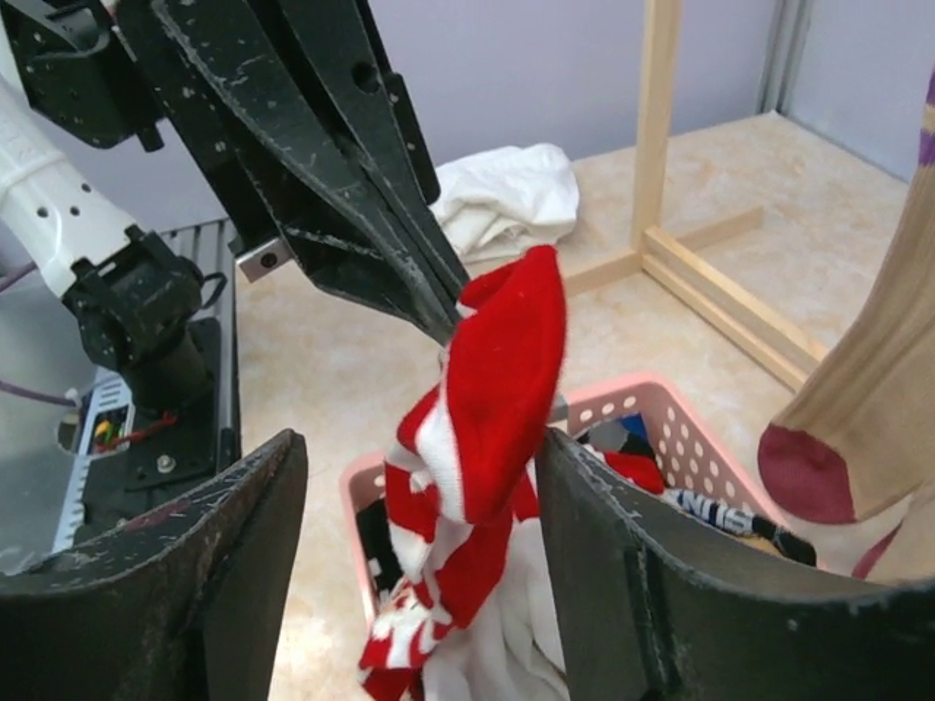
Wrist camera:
the striped sock at pixel (x=874, y=422) along-axis offset from the gripper tips: 10 cm
the basket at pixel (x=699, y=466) side relative to gripper (left/right): right
forward fingertip travel left to the basket: 11 cm
